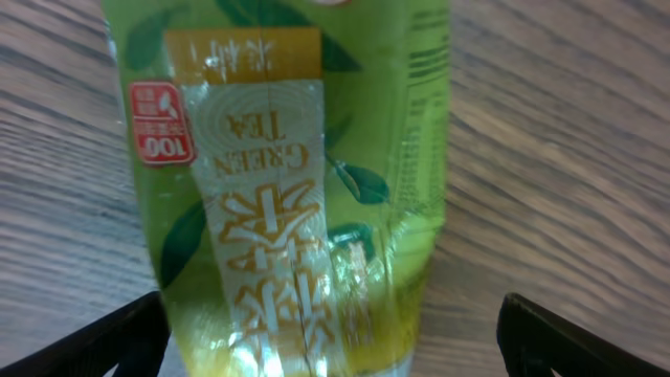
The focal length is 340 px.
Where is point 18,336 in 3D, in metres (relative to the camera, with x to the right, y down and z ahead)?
(-0.106, 0.050, 0.114)

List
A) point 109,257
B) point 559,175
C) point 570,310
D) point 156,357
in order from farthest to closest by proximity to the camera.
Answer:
point 570,310 > point 559,175 > point 109,257 > point 156,357

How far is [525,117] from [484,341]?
10.3 centimetres

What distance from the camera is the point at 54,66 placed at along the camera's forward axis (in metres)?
0.090

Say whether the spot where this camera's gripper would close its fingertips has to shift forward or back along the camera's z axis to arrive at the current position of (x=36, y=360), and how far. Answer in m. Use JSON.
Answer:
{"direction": "back", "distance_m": 0.035}

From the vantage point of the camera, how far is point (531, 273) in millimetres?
148

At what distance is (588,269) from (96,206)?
19.9cm

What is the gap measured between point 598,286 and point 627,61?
10.1 cm

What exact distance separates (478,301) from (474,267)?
18 millimetres

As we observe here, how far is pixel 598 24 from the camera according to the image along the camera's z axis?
114mm

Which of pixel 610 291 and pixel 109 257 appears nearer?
pixel 109 257

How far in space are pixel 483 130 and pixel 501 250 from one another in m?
0.054

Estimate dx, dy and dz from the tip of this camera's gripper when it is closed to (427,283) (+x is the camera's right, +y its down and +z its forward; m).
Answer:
(0.039, 0.005, 0.044)

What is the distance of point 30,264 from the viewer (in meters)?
0.106

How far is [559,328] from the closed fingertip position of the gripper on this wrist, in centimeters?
5.4

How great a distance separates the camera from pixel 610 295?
0.532ft

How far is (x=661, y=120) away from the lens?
133 mm

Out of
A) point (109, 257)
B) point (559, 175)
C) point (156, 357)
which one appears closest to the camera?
point (156, 357)

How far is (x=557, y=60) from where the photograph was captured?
0.381 ft

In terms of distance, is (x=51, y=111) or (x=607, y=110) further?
(x=607, y=110)

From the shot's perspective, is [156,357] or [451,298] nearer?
[156,357]

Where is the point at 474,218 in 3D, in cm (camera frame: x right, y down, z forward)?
(5.6, 1.2, 13.2)

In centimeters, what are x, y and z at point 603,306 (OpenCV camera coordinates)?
(13.2, 5.8, 16.4)

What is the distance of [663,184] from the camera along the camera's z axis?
0.144 metres

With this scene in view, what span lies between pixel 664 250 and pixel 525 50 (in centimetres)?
12.7

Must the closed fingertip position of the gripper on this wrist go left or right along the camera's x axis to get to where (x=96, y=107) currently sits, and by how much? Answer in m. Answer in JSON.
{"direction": "left", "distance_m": 0.066}

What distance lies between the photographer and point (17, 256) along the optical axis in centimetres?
10.5
